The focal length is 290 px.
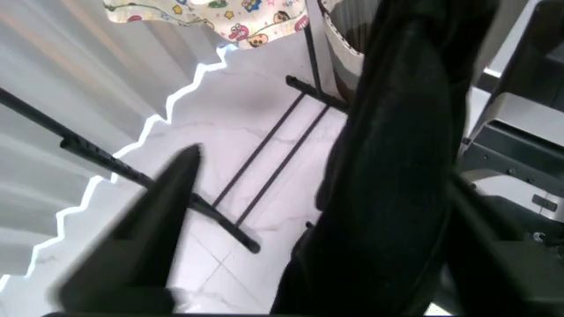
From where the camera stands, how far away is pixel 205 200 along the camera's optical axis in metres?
1.243

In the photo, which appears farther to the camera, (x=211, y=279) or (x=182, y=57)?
(x=182, y=57)

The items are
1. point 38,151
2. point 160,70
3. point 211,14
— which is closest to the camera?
point 211,14

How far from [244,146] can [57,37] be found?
2.532 ft

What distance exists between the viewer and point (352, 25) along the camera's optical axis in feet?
4.232

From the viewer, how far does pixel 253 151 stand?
1.303 m

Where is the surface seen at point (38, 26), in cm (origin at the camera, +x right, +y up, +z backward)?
(-75.0, 41.8, -87.8)

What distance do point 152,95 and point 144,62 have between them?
6.18 inches

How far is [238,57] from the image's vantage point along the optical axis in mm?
1516

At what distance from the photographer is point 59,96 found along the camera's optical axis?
1.025 m

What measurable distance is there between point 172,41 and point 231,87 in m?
0.343

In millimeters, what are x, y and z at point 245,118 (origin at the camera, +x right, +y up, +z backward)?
(-162, 202, -1375)

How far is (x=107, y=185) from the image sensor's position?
1359 mm

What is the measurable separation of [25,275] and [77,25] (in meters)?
1.116

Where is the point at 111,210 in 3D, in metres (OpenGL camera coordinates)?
(-0.782, -0.236, -1.322)

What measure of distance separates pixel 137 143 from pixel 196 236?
0.566 m

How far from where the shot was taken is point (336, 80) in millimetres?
1242

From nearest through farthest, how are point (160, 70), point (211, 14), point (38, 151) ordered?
point (211, 14) < point (38, 151) < point (160, 70)

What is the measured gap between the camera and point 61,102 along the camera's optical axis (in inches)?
40.93

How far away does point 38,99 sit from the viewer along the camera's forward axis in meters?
0.979

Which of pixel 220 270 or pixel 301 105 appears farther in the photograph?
pixel 301 105

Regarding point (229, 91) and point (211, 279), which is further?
point (229, 91)

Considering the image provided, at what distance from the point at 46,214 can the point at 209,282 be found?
2.565 ft
